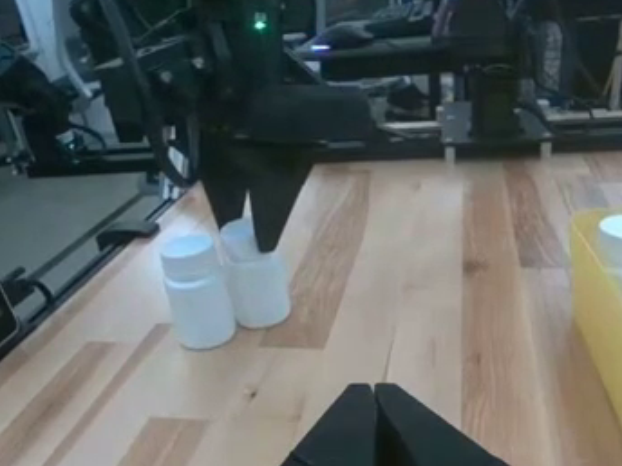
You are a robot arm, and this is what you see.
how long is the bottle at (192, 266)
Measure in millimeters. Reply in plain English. 76 millimetres end to end.
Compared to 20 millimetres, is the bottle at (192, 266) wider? yes
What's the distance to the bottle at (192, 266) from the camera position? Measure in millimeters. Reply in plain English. It's 370 millimetres away.
